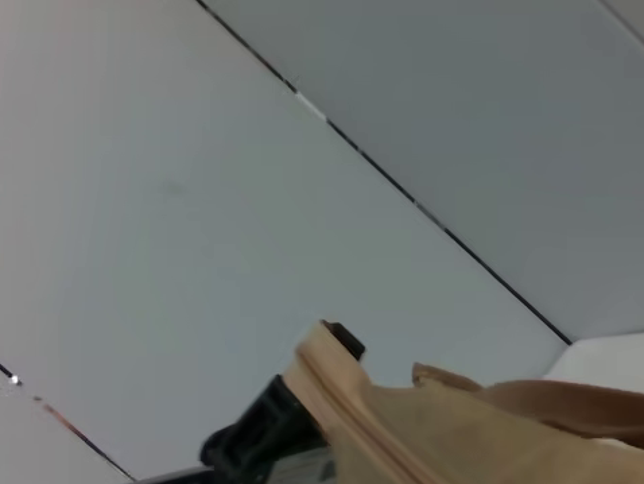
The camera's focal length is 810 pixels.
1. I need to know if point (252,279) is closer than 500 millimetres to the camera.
No
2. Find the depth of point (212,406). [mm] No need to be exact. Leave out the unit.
820
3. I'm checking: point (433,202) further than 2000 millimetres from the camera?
No
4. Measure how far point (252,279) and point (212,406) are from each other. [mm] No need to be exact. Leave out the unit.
134
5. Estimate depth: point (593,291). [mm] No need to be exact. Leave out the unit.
781
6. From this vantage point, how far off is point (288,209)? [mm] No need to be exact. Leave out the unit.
861
